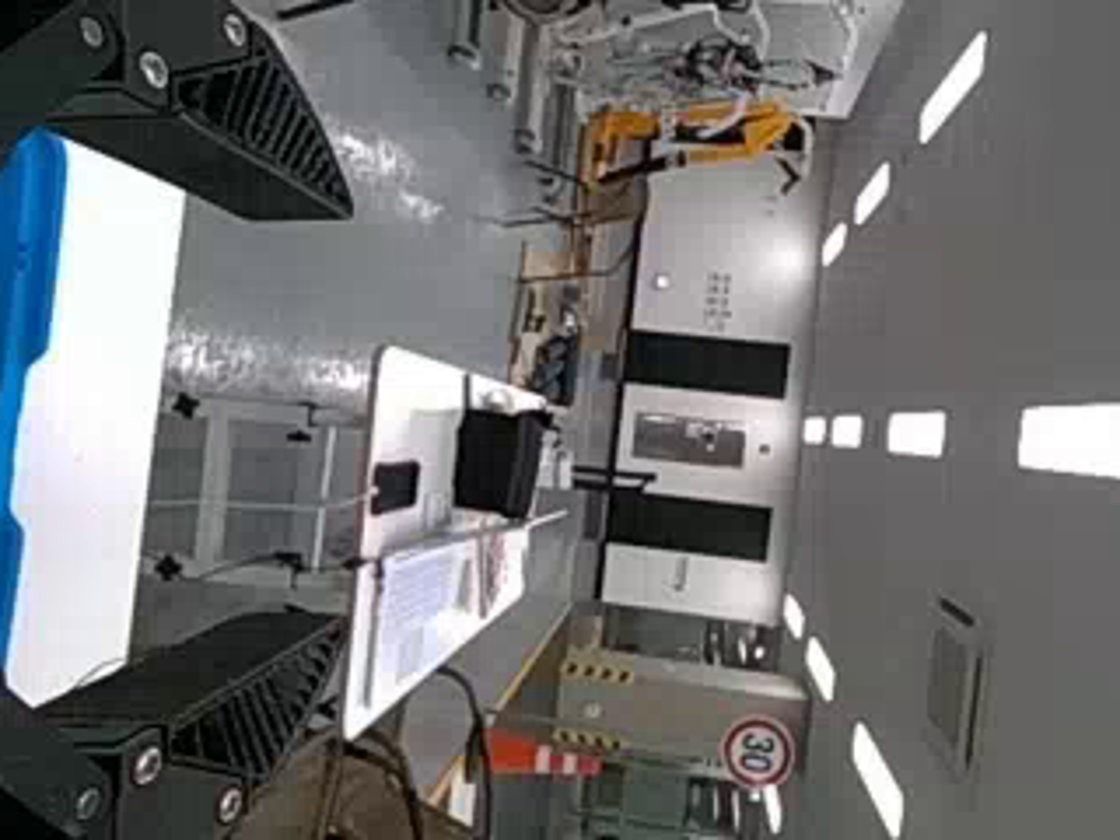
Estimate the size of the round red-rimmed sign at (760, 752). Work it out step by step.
True span ≈ 44.0 cm
Edges: (722, 752), (792, 752)
Apparent span = 792 - 722 = 70 px
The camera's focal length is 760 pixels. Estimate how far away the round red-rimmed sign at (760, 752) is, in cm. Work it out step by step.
Distance from the camera = focal length * true span / apparent span = 760 * 44.0 / 70 = 477.7 cm
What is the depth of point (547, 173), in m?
4.77
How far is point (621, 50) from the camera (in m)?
4.33
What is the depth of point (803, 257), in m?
8.00
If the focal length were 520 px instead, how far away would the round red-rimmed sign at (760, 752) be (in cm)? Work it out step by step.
Distance from the camera = focal length * true span / apparent span = 520 * 44.0 / 70 = 326.9 cm
